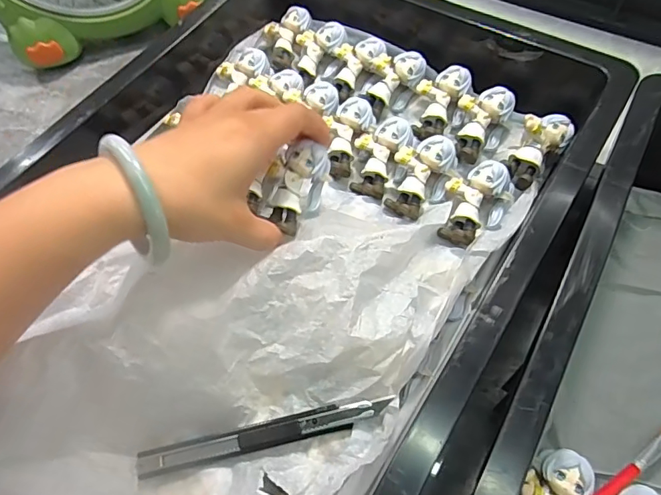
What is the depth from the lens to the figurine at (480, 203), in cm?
32.2
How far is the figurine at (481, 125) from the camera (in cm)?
35.3
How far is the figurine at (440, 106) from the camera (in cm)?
36.2
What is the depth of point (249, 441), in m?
0.264
